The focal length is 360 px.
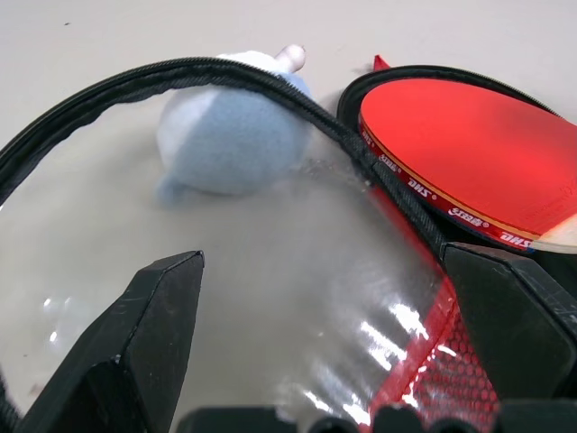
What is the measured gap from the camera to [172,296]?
0.258ft

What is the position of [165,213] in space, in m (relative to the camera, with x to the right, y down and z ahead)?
(-0.062, -0.002, 0.181)

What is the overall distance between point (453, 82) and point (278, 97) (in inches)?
6.02

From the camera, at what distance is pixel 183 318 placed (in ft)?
0.28

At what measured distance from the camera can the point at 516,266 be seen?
0.246 feet

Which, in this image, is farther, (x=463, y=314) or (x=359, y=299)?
(x=359, y=299)

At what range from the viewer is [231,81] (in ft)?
0.48

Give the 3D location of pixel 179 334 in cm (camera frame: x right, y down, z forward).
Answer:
(-2.4, 2.6, 8.0)

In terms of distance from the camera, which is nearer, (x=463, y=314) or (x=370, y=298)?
(x=463, y=314)

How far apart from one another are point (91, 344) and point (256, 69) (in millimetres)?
122

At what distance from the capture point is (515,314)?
0.234 ft

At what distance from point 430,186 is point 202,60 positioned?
0.12 meters

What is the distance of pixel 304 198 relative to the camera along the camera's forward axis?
0.645 feet

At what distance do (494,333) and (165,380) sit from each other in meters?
0.07

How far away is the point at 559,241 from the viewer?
15.3 centimetres

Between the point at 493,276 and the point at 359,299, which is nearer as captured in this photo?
the point at 493,276

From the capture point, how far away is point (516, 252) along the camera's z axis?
16.0 centimetres
